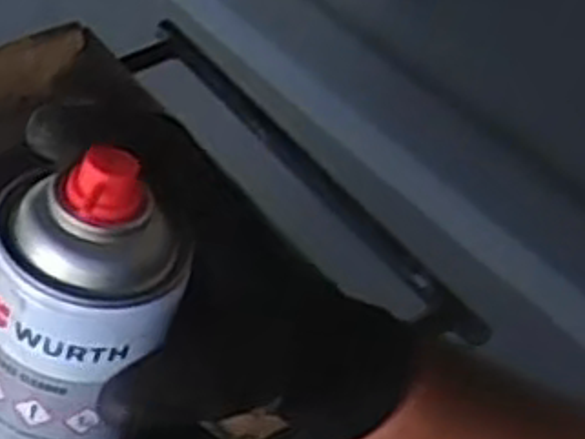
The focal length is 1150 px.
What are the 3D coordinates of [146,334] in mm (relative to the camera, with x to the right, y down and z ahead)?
(-45, 35, 350)

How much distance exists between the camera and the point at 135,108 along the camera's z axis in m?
1.056

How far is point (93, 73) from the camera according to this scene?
106.5 cm

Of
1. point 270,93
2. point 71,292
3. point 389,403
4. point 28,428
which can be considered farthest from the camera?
point 270,93

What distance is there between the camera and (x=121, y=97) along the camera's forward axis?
1.055 meters

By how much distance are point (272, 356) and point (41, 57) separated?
2.341 ft

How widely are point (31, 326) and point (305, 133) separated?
2145mm

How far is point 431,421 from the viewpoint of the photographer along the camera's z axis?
46.0cm

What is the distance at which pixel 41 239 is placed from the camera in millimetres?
337

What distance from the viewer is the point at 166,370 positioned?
367 mm

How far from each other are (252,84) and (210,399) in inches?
86.61

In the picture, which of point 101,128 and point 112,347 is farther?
point 101,128

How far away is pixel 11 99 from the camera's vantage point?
105.0 centimetres

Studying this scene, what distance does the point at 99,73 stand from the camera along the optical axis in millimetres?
1066

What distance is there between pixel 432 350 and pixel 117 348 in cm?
15.7

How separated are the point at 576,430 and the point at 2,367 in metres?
0.251

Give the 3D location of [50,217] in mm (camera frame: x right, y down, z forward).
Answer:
(-72, -1, 337)

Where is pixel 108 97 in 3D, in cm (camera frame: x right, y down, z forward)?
(-16.9, -11.3, 105.2)

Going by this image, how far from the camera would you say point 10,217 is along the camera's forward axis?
35.3 cm

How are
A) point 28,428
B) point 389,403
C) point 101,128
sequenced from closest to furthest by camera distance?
point 28,428 < point 389,403 < point 101,128

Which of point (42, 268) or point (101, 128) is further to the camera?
point (101, 128)
